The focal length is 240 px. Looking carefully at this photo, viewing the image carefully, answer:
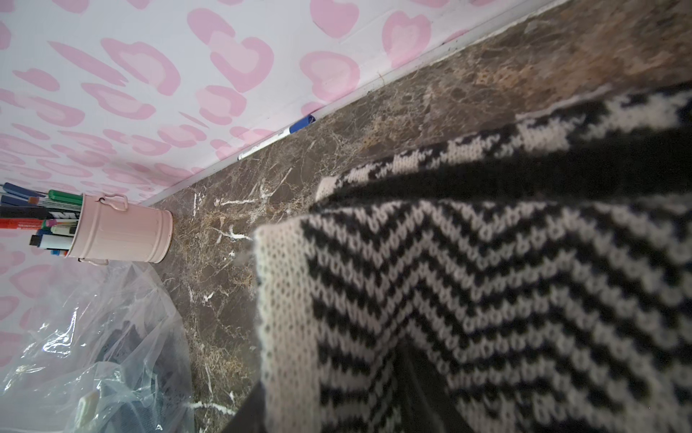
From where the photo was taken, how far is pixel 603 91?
13.1 cm

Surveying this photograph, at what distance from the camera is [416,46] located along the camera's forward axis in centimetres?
21.6

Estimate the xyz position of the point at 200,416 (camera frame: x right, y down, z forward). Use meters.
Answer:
(-0.167, 0.217, 0.283)

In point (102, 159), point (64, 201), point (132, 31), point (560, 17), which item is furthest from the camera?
point (102, 159)

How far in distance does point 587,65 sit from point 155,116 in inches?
16.69

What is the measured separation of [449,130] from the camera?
176mm

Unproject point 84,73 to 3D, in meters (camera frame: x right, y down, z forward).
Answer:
(-0.271, -0.140, 0.253)

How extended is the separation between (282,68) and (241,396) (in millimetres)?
313

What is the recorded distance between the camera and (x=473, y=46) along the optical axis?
177 millimetres

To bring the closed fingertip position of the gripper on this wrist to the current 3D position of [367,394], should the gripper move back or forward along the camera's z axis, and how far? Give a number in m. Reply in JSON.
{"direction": "back", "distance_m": 0.033}

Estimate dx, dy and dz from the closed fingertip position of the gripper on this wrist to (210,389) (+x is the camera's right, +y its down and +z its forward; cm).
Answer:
(-15.4, 13.6, 18.5)

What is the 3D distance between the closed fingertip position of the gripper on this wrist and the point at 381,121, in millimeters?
177

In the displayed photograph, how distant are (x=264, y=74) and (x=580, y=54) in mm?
249

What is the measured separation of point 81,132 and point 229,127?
0.727ft

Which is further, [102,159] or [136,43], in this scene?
[102,159]

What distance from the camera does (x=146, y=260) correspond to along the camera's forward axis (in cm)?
42.5

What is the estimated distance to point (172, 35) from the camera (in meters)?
0.21

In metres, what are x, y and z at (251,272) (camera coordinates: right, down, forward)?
(-0.106, 0.060, 0.278)

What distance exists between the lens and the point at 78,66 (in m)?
0.24

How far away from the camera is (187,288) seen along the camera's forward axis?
36.0 centimetres

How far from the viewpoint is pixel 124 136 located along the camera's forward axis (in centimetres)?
35.5

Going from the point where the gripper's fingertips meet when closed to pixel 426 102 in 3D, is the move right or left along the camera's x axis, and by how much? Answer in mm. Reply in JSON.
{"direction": "right", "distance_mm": 65}

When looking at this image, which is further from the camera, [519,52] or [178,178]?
[178,178]

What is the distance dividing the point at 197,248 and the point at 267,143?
187 millimetres

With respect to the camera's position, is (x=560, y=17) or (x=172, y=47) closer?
(x=560, y=17)

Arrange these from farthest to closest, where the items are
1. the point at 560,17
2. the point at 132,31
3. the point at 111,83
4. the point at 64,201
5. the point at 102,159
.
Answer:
the point at 102,159, the point at 64,201, the point at 111,83, the point at 132,31, the point at 560,17

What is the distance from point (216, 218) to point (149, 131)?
0.490ft
